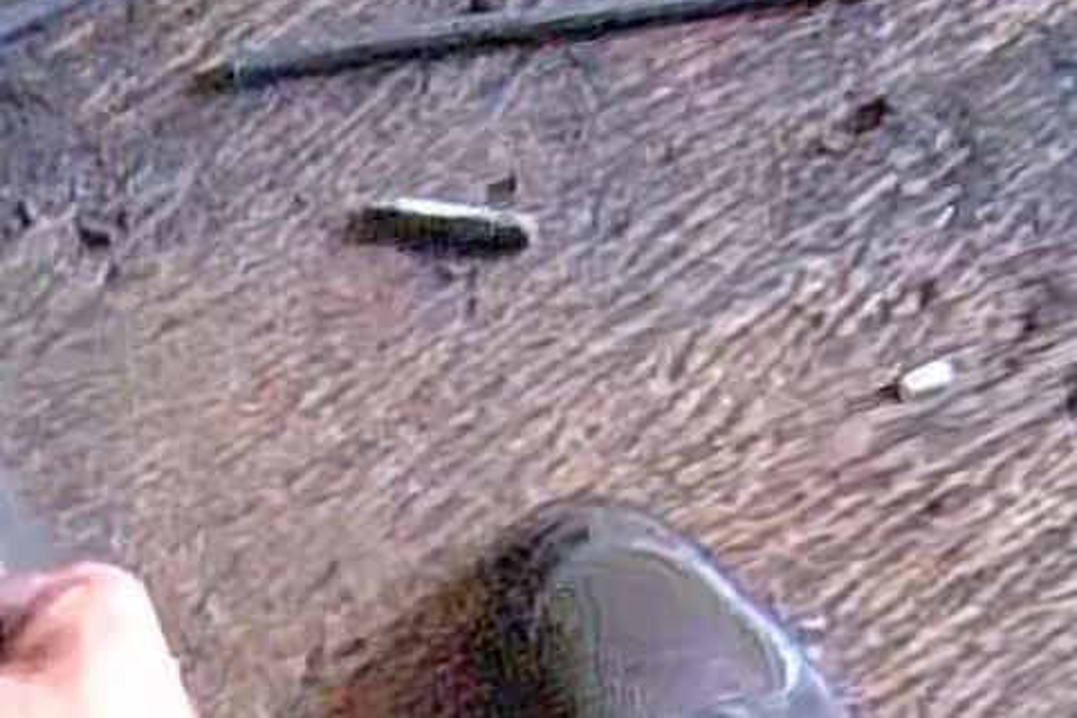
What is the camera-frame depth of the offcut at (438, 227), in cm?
61.7
